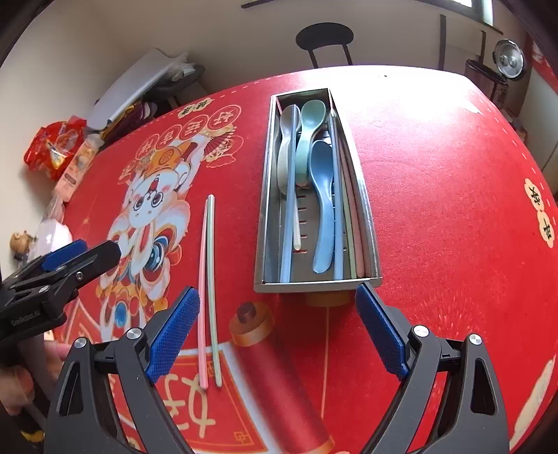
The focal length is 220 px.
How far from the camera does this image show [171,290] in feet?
0.765

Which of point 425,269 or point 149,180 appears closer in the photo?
point 425,269

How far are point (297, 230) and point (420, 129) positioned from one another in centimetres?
24.0

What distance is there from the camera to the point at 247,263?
0.221 meters

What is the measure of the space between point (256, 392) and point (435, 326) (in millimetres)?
174

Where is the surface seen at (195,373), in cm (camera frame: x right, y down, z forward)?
(-8.4, 14.9, 18.1)

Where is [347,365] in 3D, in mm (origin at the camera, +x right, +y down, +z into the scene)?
(62, 113, 152)

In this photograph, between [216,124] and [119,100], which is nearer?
[216,124]

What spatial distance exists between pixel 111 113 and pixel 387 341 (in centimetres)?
107.3

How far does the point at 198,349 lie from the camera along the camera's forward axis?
0.189 m

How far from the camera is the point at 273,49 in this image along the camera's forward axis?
0.822 m

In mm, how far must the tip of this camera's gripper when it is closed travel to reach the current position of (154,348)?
80

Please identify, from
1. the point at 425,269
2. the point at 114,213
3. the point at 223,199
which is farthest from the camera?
the point at 114,213

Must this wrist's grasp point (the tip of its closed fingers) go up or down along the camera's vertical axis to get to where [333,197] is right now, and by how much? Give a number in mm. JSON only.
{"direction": "up", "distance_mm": 72}

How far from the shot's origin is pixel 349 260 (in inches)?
7.29

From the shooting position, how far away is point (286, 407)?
0.147 meters

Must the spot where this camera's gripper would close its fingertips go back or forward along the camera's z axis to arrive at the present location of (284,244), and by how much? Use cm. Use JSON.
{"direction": "forward", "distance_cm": 7.5}

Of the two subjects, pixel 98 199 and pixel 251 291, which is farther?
pixel 98 199

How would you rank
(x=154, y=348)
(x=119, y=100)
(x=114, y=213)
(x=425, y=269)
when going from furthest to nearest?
(x=119, y=100)
(x=114, y=213)
(x=425, y=269)
(x=154, y=348)

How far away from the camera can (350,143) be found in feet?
0.664

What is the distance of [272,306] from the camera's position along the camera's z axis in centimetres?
19.4

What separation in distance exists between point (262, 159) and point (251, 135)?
0.215 feet

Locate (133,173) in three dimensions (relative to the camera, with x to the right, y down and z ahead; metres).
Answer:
(-0.317, -0.130, 0.393)

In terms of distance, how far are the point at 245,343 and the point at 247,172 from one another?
0.209 meters

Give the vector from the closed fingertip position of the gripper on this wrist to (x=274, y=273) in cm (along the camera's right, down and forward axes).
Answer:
(-0.2, 0.0, 6.0)

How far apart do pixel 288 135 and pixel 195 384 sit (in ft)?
1.044

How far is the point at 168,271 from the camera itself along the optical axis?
9.69 inches
